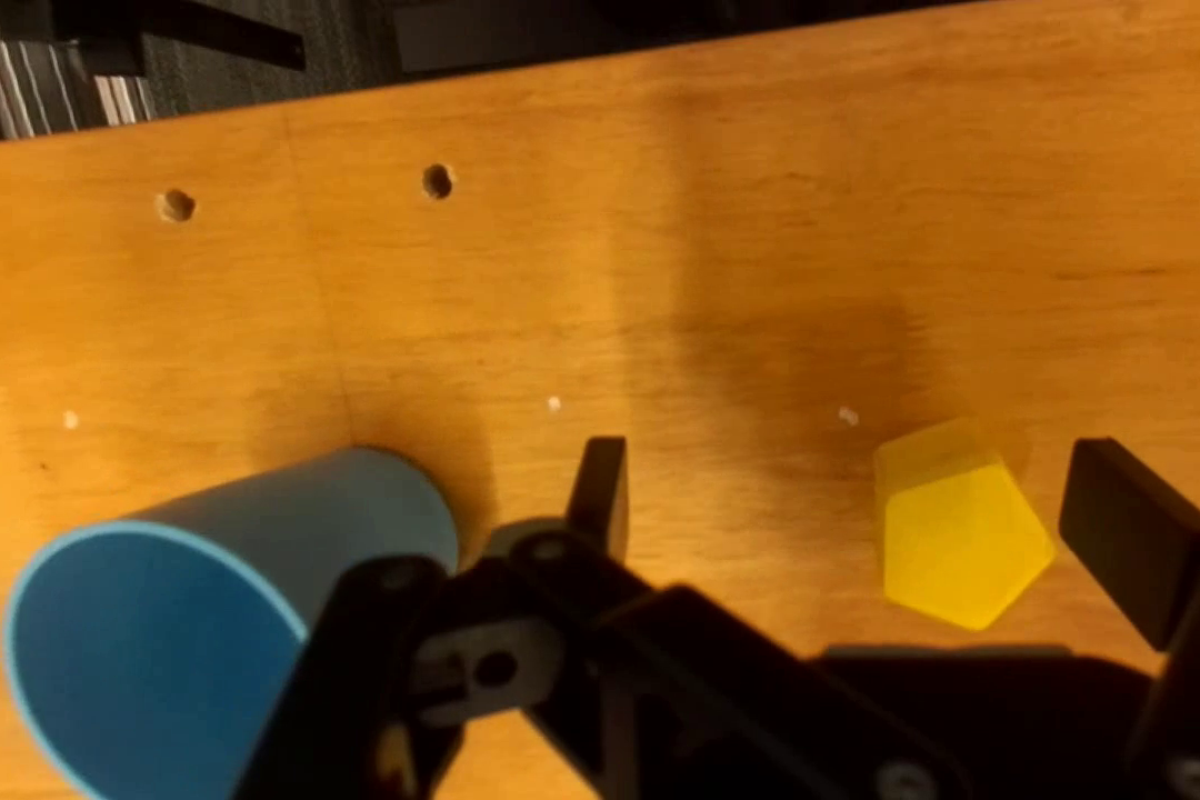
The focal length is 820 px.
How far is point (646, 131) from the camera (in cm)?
20.5
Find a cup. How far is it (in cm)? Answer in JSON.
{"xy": [310, 520], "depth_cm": 18.6}
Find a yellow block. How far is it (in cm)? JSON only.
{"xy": [966, 538], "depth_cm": 16.6}
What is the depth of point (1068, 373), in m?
0.202
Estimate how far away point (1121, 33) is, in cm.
18.4
